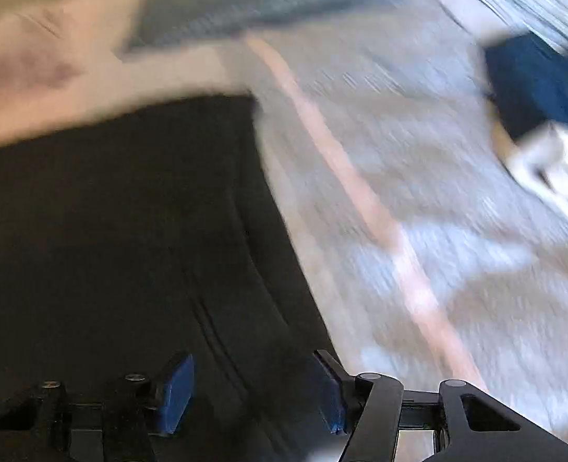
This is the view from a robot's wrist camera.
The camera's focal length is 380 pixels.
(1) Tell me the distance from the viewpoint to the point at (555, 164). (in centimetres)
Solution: 24 cm
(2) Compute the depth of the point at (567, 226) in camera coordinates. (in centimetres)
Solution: 26 cm
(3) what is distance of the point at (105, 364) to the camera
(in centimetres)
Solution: 20 cm
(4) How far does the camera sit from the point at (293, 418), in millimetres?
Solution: 181 mm
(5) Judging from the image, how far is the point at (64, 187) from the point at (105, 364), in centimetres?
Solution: 19 cm
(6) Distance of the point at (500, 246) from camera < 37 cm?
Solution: yes
